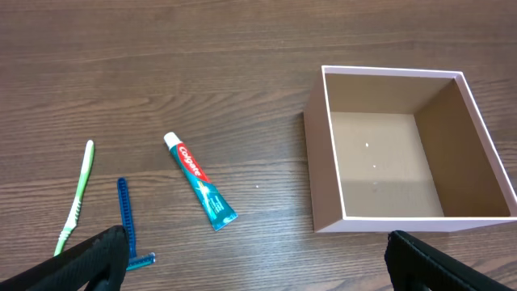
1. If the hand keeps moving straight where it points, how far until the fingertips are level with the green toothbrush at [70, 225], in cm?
It's 16.9 cm.
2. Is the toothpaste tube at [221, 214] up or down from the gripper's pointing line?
Move the gripper down.
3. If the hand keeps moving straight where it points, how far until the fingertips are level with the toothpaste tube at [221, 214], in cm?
It's 18.3 cm.
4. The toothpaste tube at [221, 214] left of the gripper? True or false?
True.
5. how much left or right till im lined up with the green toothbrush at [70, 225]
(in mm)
I'd say 228 mm left.
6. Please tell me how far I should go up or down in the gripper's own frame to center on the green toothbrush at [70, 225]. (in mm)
Shift 151 mm down.
